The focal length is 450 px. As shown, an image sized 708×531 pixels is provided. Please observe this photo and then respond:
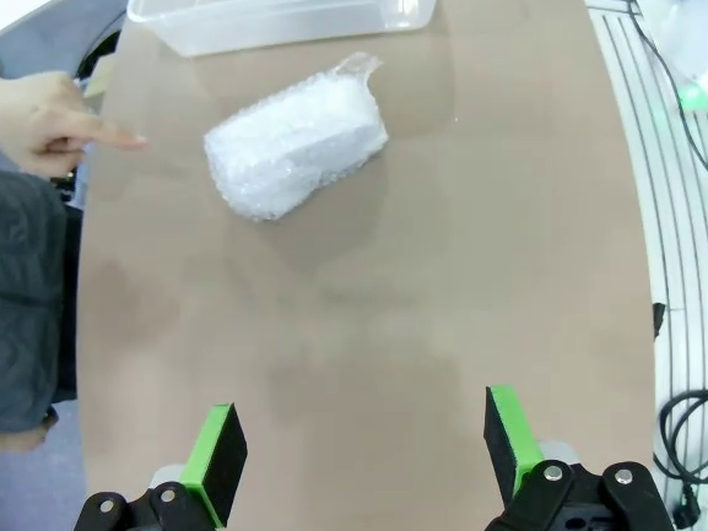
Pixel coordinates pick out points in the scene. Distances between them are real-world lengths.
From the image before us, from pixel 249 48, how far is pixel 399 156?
21.8 centimetres

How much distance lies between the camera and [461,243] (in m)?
0.394

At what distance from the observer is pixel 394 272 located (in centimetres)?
39.6

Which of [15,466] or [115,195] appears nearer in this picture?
[115,195]

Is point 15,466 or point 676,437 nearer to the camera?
point 676,437

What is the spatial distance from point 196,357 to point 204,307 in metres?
0.049

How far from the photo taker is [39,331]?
49.8 cm

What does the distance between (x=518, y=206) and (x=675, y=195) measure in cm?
32.1

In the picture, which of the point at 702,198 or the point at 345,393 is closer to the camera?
the point at 345,393

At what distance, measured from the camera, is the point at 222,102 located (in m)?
0.447

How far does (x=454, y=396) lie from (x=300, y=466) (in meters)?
0.153

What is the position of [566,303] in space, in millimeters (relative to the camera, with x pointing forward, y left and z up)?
(374, -193, -33)

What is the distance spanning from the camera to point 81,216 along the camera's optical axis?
0.676 m

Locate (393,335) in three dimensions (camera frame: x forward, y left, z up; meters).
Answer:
(0.387, -0.034, -0.061)

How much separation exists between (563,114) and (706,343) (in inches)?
14.71

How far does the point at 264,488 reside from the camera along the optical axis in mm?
375

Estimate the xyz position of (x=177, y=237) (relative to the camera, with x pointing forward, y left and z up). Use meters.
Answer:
(0.426, 0.178, 0.029)

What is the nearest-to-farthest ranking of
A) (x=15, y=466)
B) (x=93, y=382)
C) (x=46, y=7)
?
(x=93, y=382)
(x=46, y=7)
(x=15, y=466)

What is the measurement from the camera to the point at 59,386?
1.885 ft

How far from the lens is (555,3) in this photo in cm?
42.9

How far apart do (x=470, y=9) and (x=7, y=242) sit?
0.628 meters

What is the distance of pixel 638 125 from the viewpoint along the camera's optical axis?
0.530m

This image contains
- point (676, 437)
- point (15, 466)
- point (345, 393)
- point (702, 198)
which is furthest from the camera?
point (15, 466)
